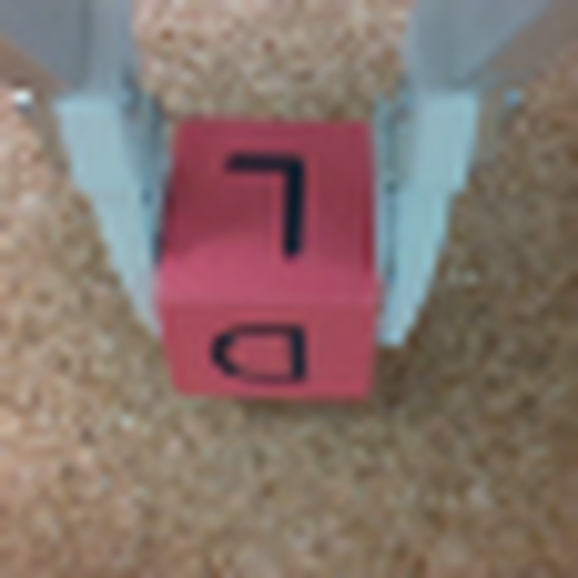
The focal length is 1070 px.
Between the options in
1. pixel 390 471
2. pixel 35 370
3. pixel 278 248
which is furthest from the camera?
pixel 35 370

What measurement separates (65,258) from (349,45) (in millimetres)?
78

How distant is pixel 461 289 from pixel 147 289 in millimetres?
63

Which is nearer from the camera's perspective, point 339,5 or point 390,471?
point 390,471

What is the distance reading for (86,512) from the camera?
0.205 metres

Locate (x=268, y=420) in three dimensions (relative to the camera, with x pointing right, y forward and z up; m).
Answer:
(-0.004, 0.205, -0.025)

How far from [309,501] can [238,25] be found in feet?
0.365

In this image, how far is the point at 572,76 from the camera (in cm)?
22.2

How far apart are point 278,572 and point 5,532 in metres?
0.054

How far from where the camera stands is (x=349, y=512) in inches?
7.70

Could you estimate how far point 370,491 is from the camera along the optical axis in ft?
0.644

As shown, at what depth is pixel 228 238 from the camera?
0.178 meters

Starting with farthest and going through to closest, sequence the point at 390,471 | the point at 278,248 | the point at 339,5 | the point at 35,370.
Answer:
the point at 339,5
the point at 35,370
the point at 390,471
the point at 278,248

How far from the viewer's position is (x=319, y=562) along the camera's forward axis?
0.193m

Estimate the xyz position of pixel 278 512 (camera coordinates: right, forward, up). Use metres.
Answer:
(-0.002, 0.198, -0.041)

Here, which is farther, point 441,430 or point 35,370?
point 35,370

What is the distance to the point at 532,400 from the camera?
0.197 meters

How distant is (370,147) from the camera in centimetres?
18.5

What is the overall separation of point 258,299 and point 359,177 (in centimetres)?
2.9

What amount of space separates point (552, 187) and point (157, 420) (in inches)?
3.60

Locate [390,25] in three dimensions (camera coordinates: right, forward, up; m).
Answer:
(0.023, 0.236, 0.059)

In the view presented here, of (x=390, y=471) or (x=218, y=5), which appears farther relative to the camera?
(x=218, y=5)

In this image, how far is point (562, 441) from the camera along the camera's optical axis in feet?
0.634
